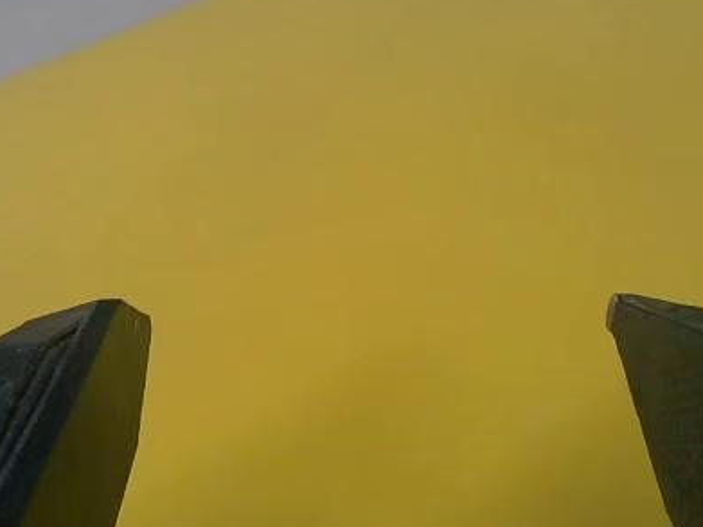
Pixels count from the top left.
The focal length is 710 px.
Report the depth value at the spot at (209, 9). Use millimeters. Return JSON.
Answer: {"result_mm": 331}
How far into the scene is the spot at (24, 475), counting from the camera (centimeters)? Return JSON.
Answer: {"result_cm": 5.9}
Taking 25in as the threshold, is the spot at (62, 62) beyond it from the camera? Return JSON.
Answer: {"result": false}
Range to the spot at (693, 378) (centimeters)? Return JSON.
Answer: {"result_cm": 8.2}
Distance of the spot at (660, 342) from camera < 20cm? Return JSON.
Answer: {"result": true}
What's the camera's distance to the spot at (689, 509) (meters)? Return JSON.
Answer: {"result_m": 0.082}
